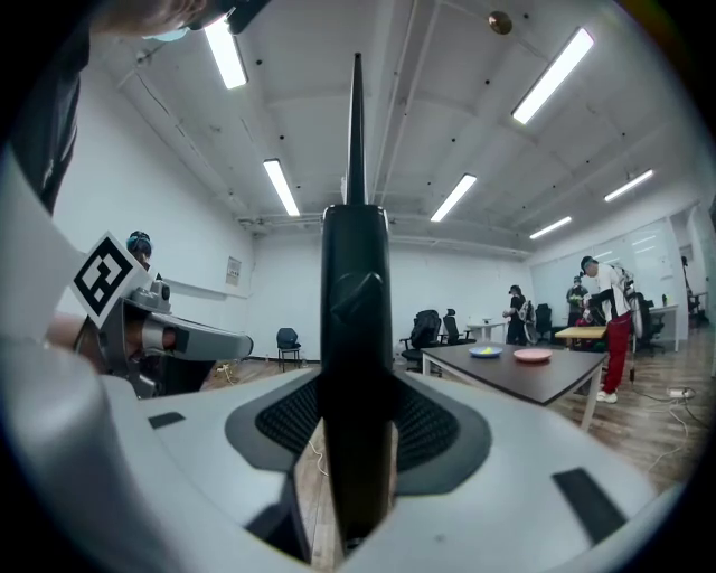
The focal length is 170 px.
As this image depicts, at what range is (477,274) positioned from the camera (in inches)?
156.89

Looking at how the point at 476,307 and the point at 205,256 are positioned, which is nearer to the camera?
the point at 205,256

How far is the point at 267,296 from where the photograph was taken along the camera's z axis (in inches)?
138.66

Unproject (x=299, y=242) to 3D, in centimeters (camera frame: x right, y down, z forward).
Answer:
(-144.9, -105.5, 379.0)

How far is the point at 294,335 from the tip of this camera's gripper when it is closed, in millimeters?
3518

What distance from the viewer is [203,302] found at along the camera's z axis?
7.266ft

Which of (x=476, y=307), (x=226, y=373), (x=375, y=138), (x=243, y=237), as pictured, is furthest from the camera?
(x=476, y=307)

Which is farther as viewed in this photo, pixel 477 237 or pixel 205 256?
pixel 477 237

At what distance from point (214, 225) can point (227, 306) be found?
1.541 m

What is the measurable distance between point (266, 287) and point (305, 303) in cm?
100.2

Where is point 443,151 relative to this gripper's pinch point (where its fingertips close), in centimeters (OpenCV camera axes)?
(132.6, -220.5, 199.2)

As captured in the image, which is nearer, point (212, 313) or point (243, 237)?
point (212, 313)

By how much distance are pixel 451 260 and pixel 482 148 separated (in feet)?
8.572

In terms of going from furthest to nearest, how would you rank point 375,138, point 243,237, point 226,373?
point 243,237, point 226,373, point 375,138

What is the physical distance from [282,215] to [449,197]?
2832 mm

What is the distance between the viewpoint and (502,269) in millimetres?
4121

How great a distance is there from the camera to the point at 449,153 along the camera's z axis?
2125 millimetres

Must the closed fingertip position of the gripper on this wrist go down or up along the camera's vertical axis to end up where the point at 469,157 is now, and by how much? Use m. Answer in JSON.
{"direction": "up", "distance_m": 2.219}

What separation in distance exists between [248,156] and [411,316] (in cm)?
419.5

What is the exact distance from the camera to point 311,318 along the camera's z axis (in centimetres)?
356.4

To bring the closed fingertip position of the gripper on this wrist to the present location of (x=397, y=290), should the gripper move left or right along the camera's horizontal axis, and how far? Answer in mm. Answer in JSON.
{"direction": "right", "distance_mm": 836}

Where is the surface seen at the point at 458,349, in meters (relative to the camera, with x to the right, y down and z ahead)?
(0.890, 0.574, 1.364)

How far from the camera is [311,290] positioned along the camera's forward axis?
3658mm

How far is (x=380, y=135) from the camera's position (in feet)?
5.848

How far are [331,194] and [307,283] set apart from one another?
1959 millimetres

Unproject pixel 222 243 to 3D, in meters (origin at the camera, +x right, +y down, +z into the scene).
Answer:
(-2.555, -0.803, 2.554)

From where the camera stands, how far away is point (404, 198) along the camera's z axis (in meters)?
3.286
